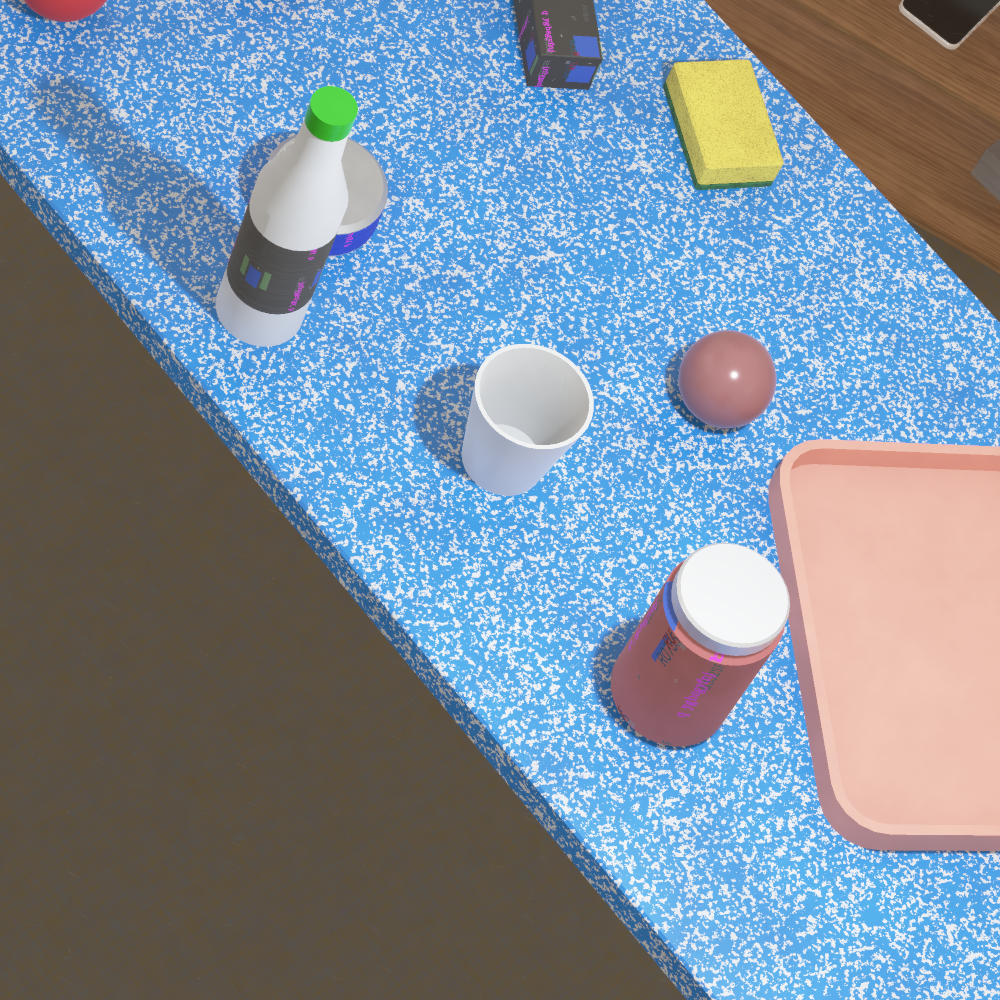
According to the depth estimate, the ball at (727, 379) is 2.31 meters from the camera.
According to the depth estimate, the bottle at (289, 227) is 2.18 meters from the camera.
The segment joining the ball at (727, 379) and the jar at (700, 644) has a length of 0.26 meters.
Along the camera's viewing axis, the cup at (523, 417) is 2.31 meters out.
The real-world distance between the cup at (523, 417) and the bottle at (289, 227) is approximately 0.23 meters.
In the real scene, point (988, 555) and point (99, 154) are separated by 0.67 meters, point to point.
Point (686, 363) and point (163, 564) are 1.07 meters apart.
